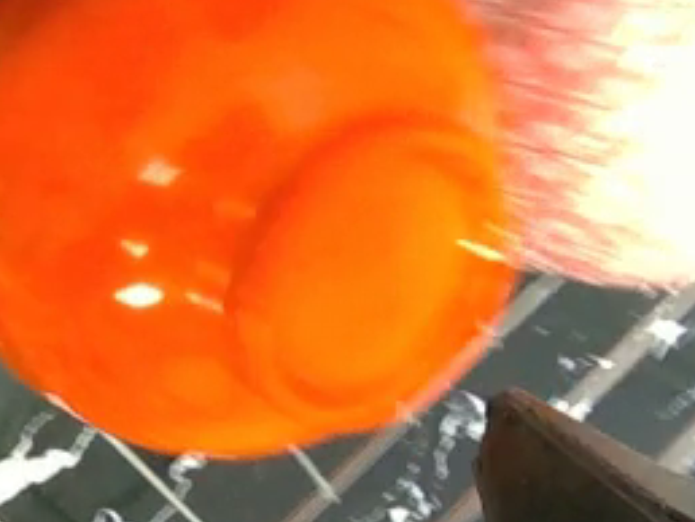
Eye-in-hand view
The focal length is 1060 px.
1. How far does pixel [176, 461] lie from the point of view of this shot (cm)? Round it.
It's roughly 28 centimeters from the lens.
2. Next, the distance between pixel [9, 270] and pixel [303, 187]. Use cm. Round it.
About 5 centimeters.
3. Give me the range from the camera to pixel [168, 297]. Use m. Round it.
0.15 meters, roughly.
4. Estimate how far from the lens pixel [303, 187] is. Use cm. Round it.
Roughly 15 centimeters.
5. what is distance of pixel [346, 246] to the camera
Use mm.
That's 154 millimeters.
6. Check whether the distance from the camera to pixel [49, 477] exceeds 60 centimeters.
nope
